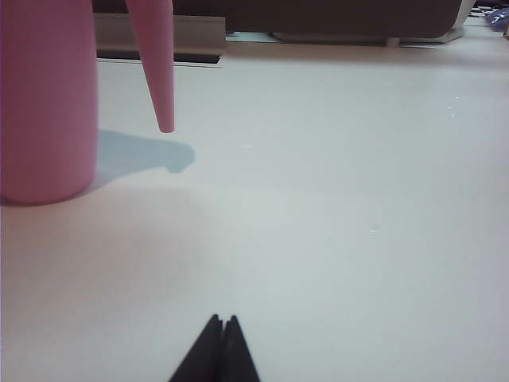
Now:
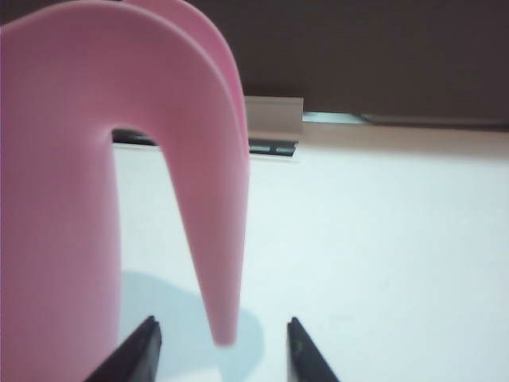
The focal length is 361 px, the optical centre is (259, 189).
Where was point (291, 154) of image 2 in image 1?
[216, 62]
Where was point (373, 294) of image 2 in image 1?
[267, 133]
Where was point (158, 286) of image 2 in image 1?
[121, 137]
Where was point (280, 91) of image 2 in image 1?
[205, 12]
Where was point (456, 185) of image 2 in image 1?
[334, 79]
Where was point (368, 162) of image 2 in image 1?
[275, 67]
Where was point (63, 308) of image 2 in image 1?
[74, 103]
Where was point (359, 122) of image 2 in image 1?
[271, 40]
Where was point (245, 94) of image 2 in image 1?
[175, 14]
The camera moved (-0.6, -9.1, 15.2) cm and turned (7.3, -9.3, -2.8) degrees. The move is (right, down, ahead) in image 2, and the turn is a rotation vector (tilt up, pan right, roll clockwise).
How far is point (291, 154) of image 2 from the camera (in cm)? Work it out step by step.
In image 1: (216, 62)
Lens distortion: small
Without the rotation = (216, 62) rotated by (-7.3, 9.3, 2.8) degrees = (280, 112)
Disparity in y = 112 − 154 = -42 px
Pixels from centre = 112 − 189 = -77 px
Depth = (focal length × move down − pixels from centre × move ahead) ÷ disparity = (361 × (-9.1) − (-77) × 15.2) ÷ (-42) = (-3285.1 − (-1170.4)) ÷ (-42) = -2114.7 ÷ (-42) = 50.3 cm
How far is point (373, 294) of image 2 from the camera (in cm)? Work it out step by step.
In image 1: (267, 133)
Lens distortion: small
Without the rotation = (267, 133) rotated by (-7.3, 9.3, 2.8) degrees = (328, 181)
Disparity in y = 181 − 294 = -113 px
Pixels from centre = 181 − 189 = -8 px
Depth = (focal length × move down − pixels from centre × move ahead) ÷ disparity = (361 × (-9.1) − (-8) × 15.2) ÷ (-113) = (-3285.1 − (-121.6)) ÷ (-113) = -3163.5 ÷ (-113) = 28.0 cm
